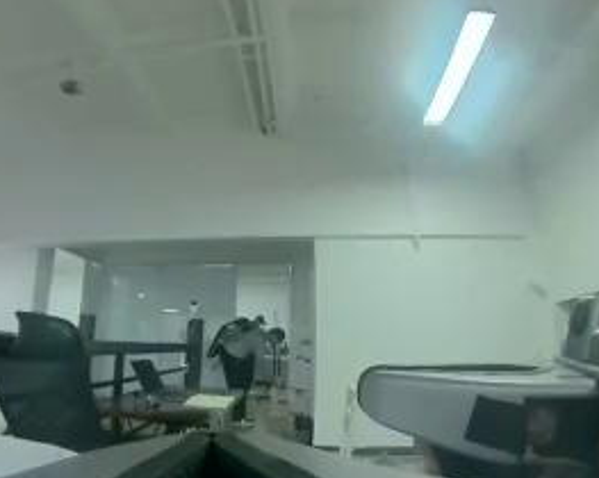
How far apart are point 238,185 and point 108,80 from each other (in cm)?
167.1

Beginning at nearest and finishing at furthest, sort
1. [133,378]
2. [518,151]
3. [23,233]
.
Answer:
1. [133,378]
2. [23,233]
3. [518,151]

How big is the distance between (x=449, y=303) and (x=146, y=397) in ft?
9.65

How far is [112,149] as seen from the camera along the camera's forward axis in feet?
11.58

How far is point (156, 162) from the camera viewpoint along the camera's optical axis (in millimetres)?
3525

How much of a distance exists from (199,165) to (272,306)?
229.0 cm

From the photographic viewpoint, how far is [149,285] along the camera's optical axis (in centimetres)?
467.0

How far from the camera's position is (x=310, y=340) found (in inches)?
168.57

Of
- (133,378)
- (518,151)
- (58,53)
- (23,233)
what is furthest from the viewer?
(518,151)

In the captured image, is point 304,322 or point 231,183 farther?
point 304,322

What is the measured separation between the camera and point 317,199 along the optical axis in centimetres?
353.2

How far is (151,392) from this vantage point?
1.54 m

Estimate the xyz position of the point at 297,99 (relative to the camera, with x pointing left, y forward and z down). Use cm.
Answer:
(-1.4, 336.5, -139.1)

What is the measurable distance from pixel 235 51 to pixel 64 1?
1.38 m

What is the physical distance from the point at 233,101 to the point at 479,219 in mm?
2797

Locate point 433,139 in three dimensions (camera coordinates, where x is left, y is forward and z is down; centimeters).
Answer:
(-150.5, 382.7, -108.7)

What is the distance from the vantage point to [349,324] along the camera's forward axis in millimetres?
3266

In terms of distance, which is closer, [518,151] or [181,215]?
[181,215]

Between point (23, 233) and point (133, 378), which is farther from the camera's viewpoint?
point (23, 233)

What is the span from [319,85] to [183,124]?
5.120ft

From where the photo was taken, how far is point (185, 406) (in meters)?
1.35

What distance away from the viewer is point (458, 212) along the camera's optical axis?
360.7 cm

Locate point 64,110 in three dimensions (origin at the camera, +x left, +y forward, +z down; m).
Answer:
(2.459, 3.053, -1.478)
